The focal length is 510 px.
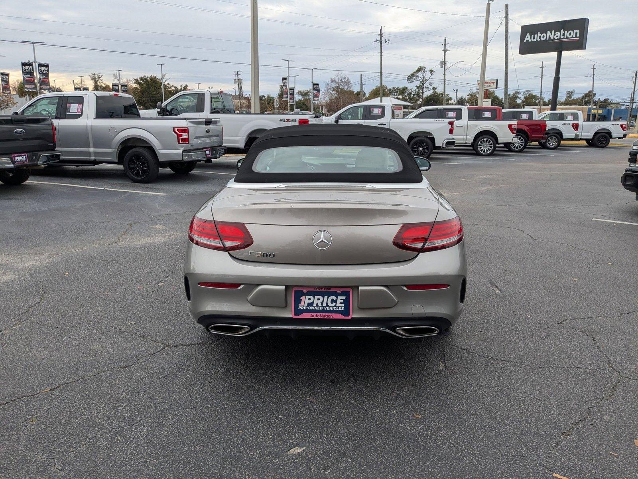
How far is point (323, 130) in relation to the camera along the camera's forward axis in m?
4.51

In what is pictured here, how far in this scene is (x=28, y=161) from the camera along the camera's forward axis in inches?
406

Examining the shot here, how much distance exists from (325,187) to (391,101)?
1940 inches

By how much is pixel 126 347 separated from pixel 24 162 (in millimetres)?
8317

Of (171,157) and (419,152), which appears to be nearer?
(171,157)

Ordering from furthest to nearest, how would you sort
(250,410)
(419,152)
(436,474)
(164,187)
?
(419,152), (164,187), (250,410), (436,474)

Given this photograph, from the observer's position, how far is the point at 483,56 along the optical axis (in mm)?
33781

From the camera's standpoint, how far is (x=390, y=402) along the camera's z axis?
300 centimetres

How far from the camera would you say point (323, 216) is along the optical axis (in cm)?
297

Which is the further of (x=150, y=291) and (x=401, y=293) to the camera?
(x=150, y=291)

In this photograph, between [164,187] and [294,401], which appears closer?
[294,401]

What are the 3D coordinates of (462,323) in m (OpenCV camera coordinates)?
(1.17, 0.68, 4.12)

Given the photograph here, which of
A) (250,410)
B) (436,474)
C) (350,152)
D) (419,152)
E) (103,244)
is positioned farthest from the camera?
(419,152)

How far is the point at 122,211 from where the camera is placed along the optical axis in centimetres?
874

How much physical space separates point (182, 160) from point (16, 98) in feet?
250

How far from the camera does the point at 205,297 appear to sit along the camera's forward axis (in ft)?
10.2

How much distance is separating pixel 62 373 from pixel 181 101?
516 inches

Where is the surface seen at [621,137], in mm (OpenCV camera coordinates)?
(14962, -5014, 24984)

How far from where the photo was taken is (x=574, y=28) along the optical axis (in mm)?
33094

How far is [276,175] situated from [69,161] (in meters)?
10.2

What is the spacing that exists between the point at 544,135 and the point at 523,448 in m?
23.7

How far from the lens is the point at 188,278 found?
3.17 metres

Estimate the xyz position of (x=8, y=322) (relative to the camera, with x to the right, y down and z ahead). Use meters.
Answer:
(-2.53, 0.68, 4.11)
